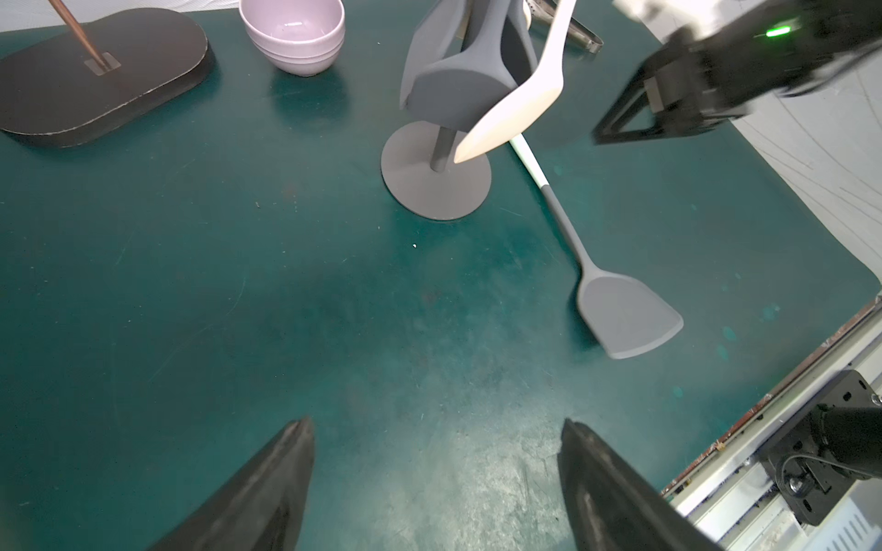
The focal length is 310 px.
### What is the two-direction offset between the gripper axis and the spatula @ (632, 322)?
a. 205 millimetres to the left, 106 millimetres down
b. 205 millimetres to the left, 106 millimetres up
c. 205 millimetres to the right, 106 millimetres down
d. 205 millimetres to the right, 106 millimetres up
c

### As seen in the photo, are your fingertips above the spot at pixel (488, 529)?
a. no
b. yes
b

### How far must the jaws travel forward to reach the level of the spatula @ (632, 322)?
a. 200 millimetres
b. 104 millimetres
a

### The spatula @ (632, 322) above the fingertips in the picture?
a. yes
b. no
a

